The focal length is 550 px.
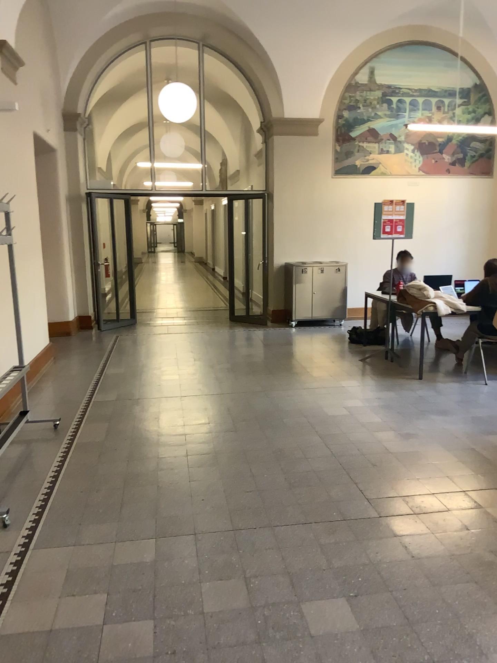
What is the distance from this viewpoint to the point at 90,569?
2.51m

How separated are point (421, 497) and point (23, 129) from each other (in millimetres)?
3708

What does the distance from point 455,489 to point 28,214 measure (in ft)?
11.5

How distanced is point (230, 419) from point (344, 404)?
1039 mm

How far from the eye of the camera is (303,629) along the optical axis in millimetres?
2145

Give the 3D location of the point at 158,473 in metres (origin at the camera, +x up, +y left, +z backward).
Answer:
(-0.95, 0.57, -3.49)

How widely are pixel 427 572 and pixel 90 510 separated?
177 centimetres

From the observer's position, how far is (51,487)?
330cm

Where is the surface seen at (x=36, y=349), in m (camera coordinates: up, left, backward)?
(-0.21, 1.75, -4.55)

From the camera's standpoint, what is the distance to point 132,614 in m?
2.23

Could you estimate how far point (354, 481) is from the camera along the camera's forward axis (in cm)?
336

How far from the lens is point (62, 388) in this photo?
16.3 ft

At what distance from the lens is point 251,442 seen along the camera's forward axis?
13.1 feet

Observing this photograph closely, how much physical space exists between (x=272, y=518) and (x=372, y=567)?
2.07ft

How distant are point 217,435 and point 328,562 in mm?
1723

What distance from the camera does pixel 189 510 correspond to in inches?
120

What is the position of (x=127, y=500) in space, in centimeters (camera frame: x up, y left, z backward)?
(-101, 69, -316)

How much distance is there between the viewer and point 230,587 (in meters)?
2.38
